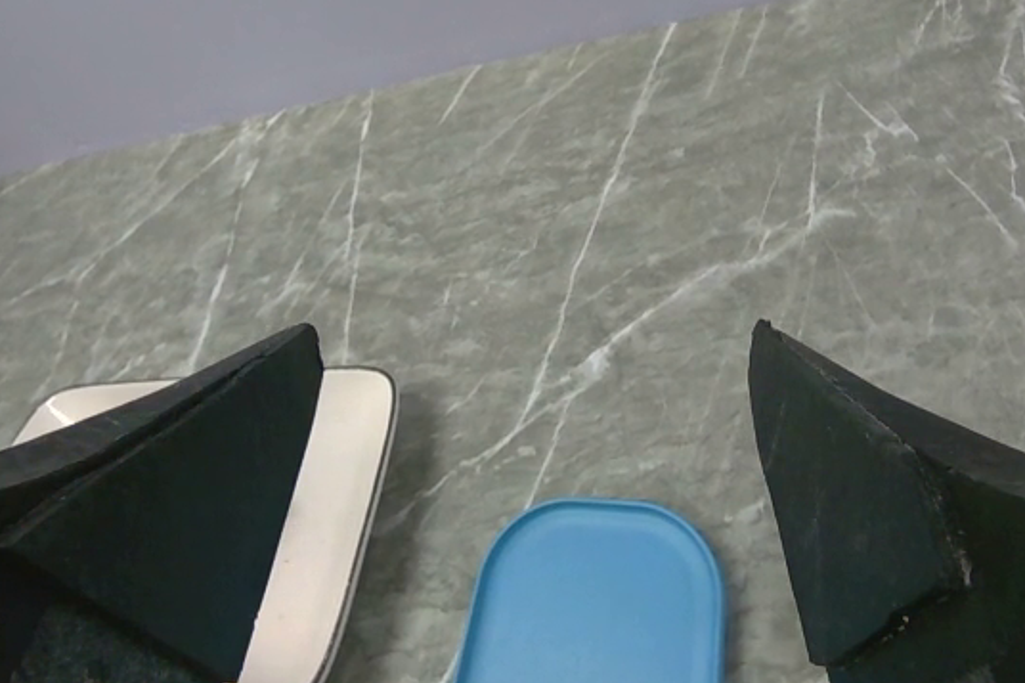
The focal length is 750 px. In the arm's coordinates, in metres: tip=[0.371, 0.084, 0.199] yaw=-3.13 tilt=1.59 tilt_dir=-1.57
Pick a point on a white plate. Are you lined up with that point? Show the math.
White plate: pixel (308, 592)
Spot straight below the gripper: (706, 608)
Error right in the picture ~ -0.170 m
Error up in the picture ~ 0.018 m
Picture right, in the arm's axes = (cos(yaw), sin(yaw)) = (cos(-3.13), sin(-3.13)) = (-1.000, -0.012)
Picture up, in the arm's axes = (-sin(yaw), cos(yaw)) = (0.012, -1.000)
Move = error right * picture right + error up * picture up = -0.170 * (-1.000, -0.012) + 0.018 * (0.012, -1.000) = (0.170, -0.016) m
New position = tip + move = (0.371, 0.084) + (0.170, -0.016) = (0.541, 0.068) m
Length of the move = sqrt(0.170**2 + (-0.016)**2) = 0.171 m
Lined up (within 0.02 m)? 0.171 >= 0.02, so no
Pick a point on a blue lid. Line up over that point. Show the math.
Blue lid: pixel (599, 595)
Spot straight below the gripper: (706, 608)
Error right in the picture ~ -0.042 m
Error up in the picture ~ 0.008 m
Picture right, in the arm's axes = (cos(yaw), sin(yaw)) = (cos(-3.13), sin(-3.13)) = (-1.000, -0.012)
Picture up, in the arm's axes = (-sin(yaw), cos(yaw)) = (0.012, -1.000)
Move = error right * picture right + error up * picture up = -0.042 * (-1.000, -0.012) + 0.008 * (0.012, -1.000) = (0.042, -0.007) m
New position = tip + move = (0.371, 0.084) + (0.042, -0.007) = (0.413, 0.077) m
Length of the move = sqrt(0.042**2 + (-0.007)**2) = 0.043 m
Lined up to begin with (within 0.02 m)? 0.043 >= 0.02, so no
